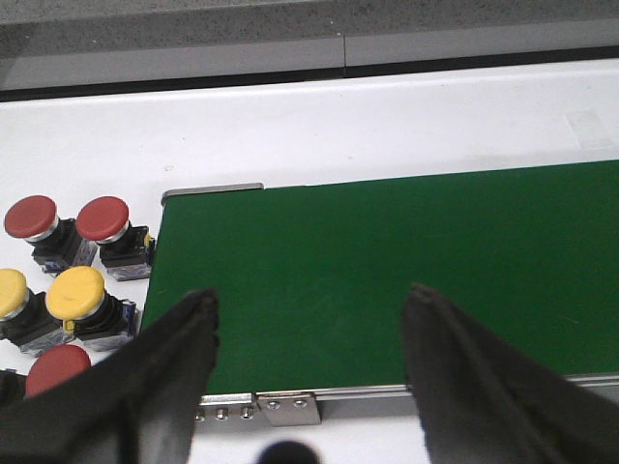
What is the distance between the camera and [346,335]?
288mm

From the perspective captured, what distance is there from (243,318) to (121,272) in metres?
0.143

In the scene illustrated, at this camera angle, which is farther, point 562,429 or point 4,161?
point 4,161

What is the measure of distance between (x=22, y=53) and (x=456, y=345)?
22.21 inches

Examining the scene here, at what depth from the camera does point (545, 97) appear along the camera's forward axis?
483 millimetres

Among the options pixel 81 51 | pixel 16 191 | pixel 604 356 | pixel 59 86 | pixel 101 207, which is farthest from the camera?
pixel 59 86

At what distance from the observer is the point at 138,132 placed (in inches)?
19.87

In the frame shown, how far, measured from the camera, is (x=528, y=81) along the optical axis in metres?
0.498

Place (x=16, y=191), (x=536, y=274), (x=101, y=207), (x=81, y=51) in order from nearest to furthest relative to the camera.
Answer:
1. (x=536, y=274)
2. (x=101, y=207)
3. (x=16, y=191)
4. (x=81, y=51)

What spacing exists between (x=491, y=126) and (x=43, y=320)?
0.423m

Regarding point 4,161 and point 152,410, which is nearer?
point 152,410

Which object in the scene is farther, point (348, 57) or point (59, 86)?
point (59, 86)

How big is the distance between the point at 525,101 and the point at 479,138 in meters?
0.073

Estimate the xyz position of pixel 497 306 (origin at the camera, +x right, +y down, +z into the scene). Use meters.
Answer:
(0.114, 0.059, 0.291)

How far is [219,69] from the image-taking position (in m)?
0.525

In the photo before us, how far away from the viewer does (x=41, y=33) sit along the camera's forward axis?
47.9cm

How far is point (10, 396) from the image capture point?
12.49 inches

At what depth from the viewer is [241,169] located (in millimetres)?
462

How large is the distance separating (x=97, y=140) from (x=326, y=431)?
0.371m

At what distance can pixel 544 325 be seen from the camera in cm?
28.2

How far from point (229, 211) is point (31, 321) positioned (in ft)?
0.526

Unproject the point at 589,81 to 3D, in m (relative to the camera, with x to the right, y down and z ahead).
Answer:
(0.286, -0.132, 0.490)

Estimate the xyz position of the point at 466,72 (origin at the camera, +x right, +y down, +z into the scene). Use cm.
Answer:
(16.8, -14.8, 51.3)
